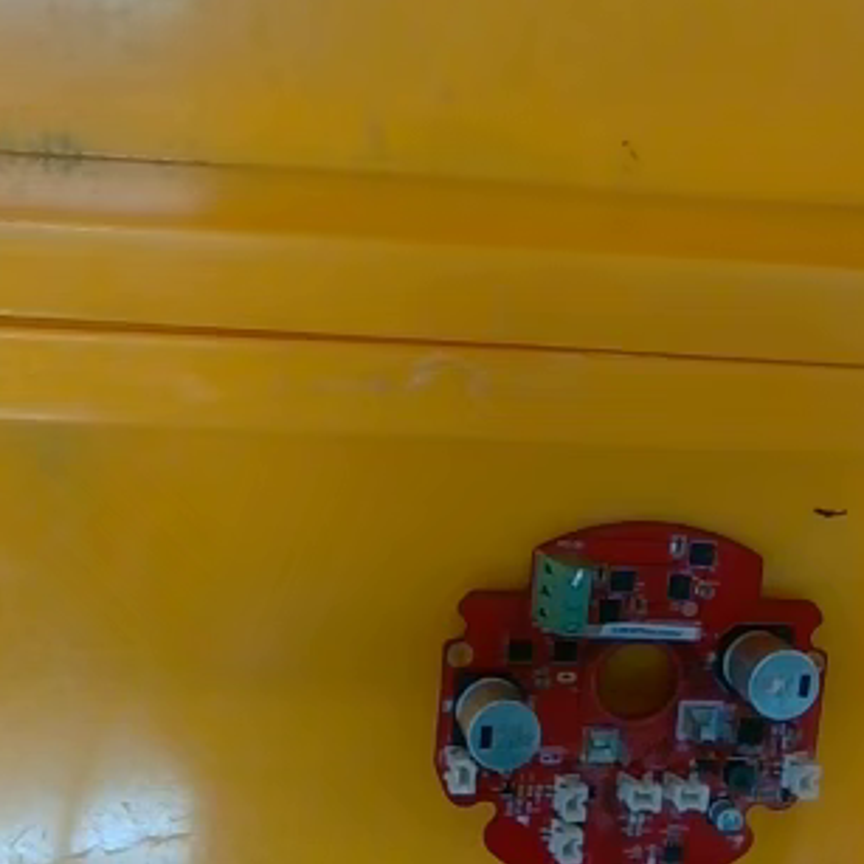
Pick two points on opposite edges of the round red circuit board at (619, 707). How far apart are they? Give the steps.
Actual size ~ 9.1 cm
Endpoints: (439, 696), (818, 721)
Size in the image = sqrt((818 - 439)**2 + (721 - 696)**2) = 380 px
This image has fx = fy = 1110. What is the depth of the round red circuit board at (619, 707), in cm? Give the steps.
Distance from the camera = focal length * actual size / size in the image = 1110 * 9.1 / 380 = 26.6 cm
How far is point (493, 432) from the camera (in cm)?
17.5
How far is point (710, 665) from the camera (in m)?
0.26
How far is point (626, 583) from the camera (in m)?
0.25
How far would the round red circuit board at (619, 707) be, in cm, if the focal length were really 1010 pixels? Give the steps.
Distance from the camera = focal length * actual size / size in the image = 1010 * 9.1 / 380 = 24.2 cm
